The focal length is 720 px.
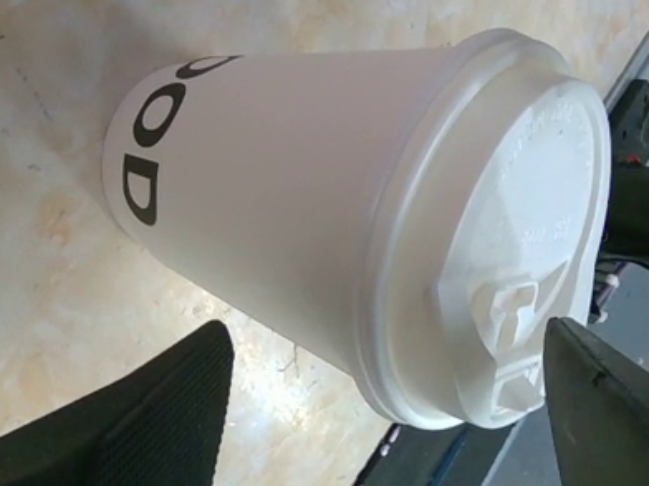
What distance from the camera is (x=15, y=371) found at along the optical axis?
205mm

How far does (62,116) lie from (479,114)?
0.391ft

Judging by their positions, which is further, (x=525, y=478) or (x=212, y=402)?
(x=525, y=478)

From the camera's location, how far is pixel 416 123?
0.422ft

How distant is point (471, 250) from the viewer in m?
0.132

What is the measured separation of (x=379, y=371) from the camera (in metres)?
0.133

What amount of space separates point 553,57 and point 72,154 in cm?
13.0

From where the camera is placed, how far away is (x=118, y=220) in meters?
0.212

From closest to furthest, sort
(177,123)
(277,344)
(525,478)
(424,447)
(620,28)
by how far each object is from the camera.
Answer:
(177,123), (277,344), (424,447), (620,28), (525,478)

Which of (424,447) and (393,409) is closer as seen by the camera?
(393,409)

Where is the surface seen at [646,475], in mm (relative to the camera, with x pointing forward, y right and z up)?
(86, 40, -29)

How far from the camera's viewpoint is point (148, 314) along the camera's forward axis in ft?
0.766

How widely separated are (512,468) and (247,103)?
393mm

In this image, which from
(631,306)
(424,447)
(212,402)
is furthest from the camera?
(631,306)

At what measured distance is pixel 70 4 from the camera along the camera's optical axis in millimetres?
191

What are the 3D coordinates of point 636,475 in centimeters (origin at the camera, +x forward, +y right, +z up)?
(8.8, 4.0, -3.0)

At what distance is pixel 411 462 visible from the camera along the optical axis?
1.249ft

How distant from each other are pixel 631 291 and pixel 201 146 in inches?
20.57

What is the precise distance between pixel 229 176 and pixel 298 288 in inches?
1.31

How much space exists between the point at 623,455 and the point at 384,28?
0.223 m

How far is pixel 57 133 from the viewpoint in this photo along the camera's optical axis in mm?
197

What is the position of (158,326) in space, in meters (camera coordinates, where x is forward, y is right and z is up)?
(0.238, -0.053, -0.027)

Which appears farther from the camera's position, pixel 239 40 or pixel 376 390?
pixel 239 40
